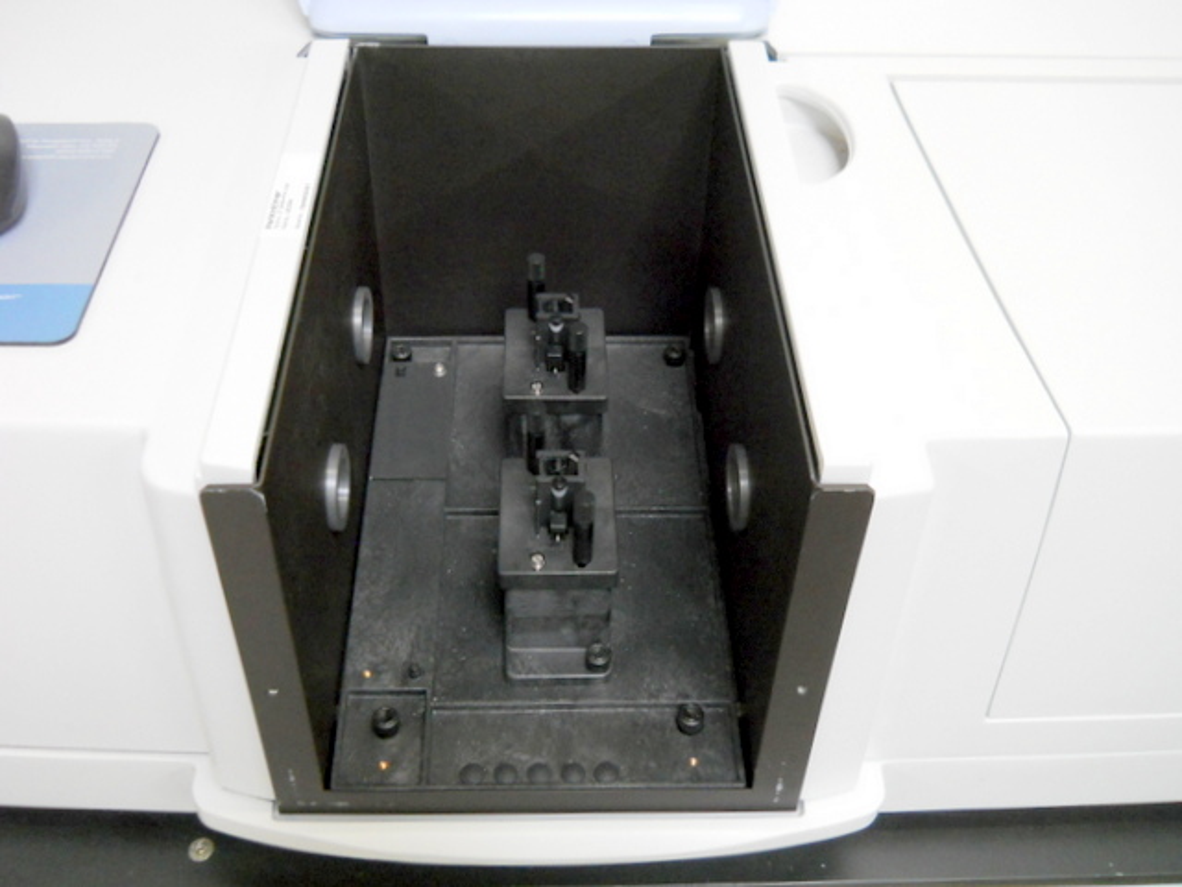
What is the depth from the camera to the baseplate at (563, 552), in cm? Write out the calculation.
Edges: (535, 253), (535, 790)
True size across the view ≈ 27.7 cm
Size in the image = 790 - 253 = 537 px
Focal length ≈ 1260 px
Depth = focal length * true size / size in the image = 1260 * 27.7 / 537 = 65.0 cm
